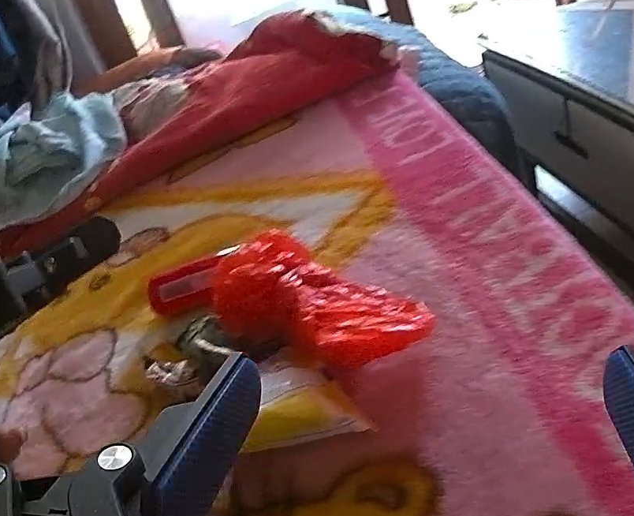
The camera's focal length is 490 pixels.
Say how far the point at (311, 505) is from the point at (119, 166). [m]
approx. 0.479 m
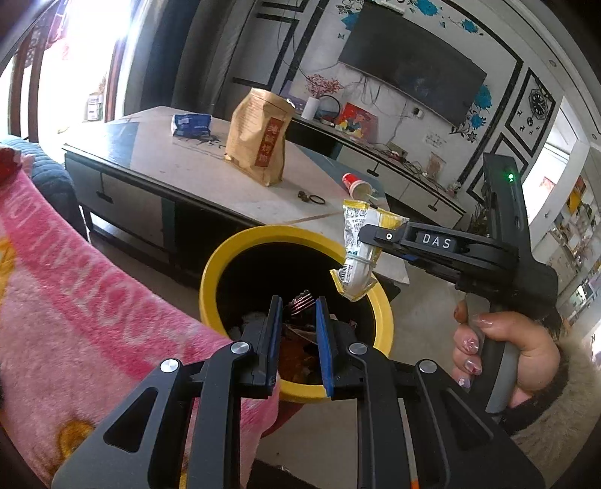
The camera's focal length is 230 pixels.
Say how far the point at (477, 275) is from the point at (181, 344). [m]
approx. 0.213 m
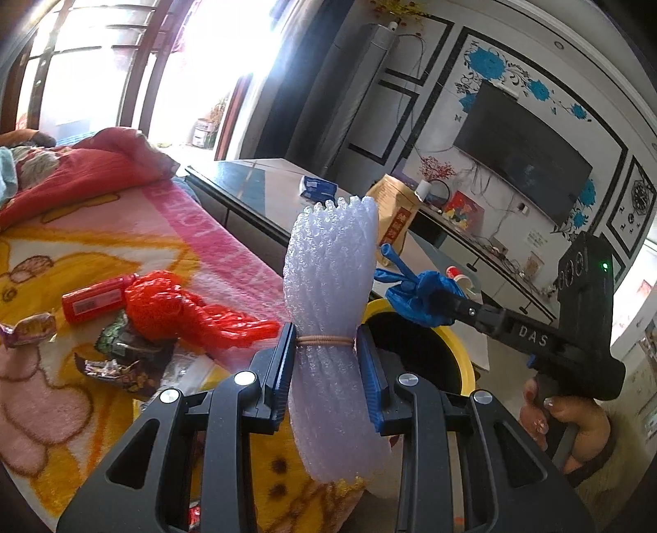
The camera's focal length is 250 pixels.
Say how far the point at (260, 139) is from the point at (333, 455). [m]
approx. 1.945 m
